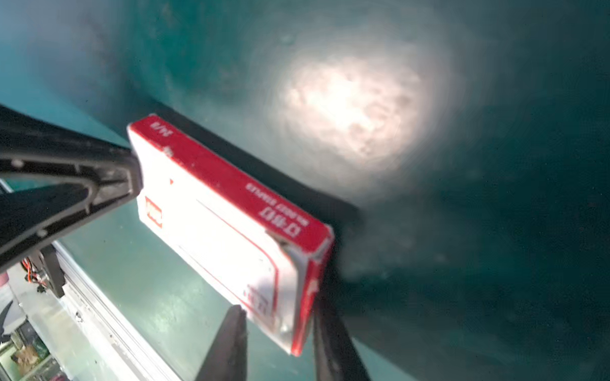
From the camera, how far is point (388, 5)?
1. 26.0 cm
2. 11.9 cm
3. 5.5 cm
3

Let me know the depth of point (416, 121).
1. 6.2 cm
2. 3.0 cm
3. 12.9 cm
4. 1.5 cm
1

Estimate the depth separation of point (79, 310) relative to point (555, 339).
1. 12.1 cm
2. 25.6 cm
2

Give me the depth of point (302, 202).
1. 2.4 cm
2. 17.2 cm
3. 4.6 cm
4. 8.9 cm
4

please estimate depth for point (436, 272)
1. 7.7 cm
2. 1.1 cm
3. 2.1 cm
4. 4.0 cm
1

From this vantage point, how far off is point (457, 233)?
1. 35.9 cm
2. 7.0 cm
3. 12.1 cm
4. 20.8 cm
2

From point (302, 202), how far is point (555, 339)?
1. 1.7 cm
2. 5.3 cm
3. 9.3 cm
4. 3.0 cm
2

